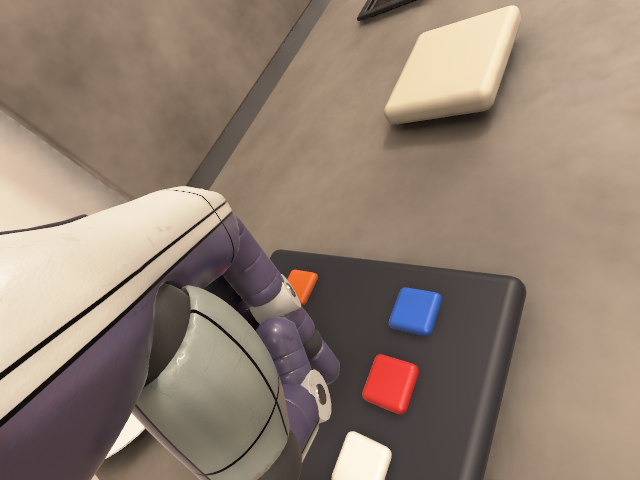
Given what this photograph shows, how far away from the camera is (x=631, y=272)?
0.212 m

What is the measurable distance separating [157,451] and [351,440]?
0.671 feet

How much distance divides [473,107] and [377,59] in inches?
8.68

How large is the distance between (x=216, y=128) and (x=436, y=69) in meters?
0.411

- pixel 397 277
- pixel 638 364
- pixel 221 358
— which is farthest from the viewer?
pixel 397 277

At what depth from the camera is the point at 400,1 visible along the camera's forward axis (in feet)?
1.735

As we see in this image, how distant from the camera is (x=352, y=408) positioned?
226mm

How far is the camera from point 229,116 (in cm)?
67.5

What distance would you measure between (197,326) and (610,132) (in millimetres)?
303

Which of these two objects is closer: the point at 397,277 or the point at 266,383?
the point at 266,383

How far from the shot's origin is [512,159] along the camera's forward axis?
0.974 ft

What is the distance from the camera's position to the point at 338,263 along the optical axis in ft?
0.975

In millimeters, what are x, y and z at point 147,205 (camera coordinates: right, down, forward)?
(-43, -9, 98)

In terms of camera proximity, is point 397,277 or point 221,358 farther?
point 397,277

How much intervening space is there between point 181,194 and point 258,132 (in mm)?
482

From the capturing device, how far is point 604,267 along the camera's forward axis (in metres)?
0.221

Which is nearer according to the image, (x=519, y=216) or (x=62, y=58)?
(x=519, y=216)

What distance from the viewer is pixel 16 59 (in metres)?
0.455

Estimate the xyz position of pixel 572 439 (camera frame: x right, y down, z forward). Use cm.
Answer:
(12.0, 9.5, 18.7)

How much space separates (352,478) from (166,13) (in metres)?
0.645

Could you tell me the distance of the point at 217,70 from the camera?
0.652 meters

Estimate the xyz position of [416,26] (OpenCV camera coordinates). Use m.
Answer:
(0.121, -0.267, 0.491)

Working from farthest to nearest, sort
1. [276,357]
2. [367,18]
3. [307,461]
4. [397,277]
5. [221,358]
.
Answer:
[367,18] > [397,277] > [307,461] > [276,357] > [221,358]
